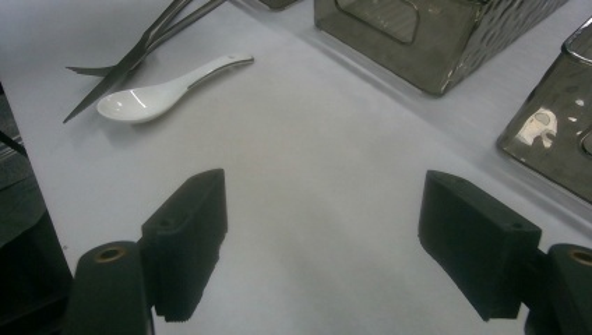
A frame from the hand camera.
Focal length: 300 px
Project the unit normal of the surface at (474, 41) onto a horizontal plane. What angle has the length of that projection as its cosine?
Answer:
1 degree
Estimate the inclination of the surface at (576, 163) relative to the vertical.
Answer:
0 degrees
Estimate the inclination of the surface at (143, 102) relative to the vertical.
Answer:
63 degrees
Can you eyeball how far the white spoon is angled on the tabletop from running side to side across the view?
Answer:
38 degrees
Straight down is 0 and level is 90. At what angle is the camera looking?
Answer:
34 degrees
